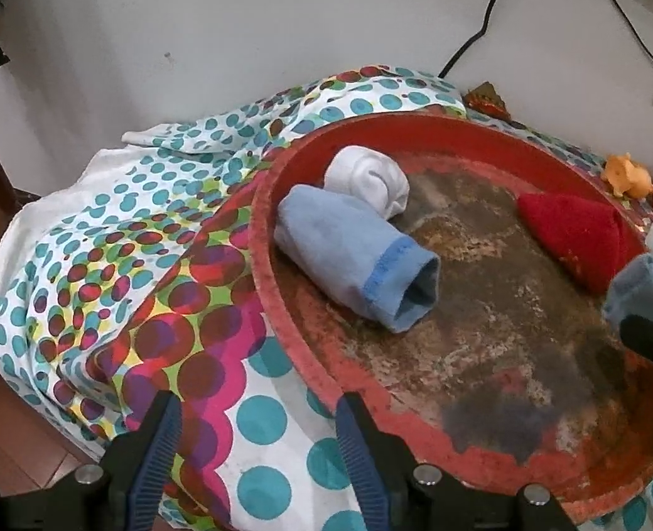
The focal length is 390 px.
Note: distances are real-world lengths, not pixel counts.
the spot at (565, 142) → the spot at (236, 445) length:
21 in
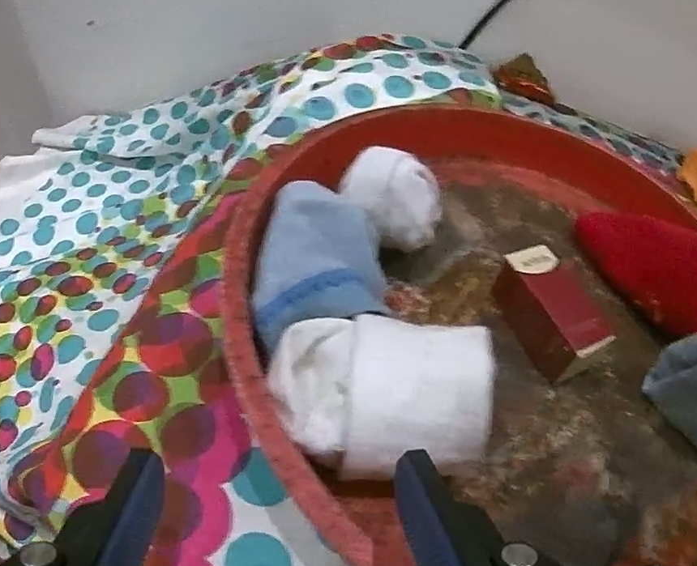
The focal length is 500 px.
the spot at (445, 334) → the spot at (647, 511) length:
5 in
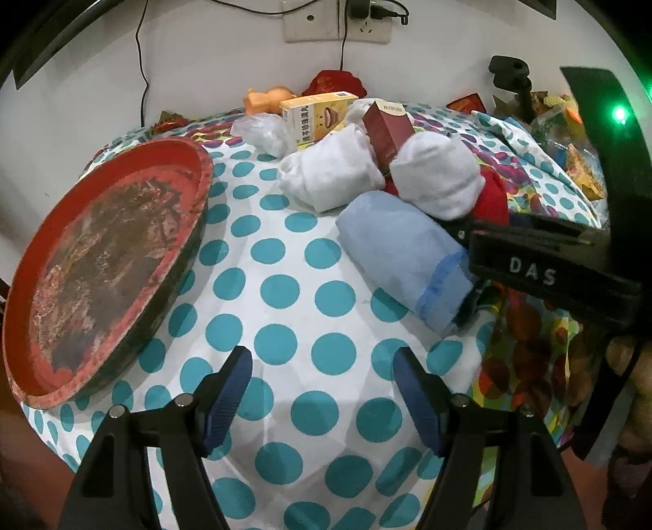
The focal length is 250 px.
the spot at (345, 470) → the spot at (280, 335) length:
3 in
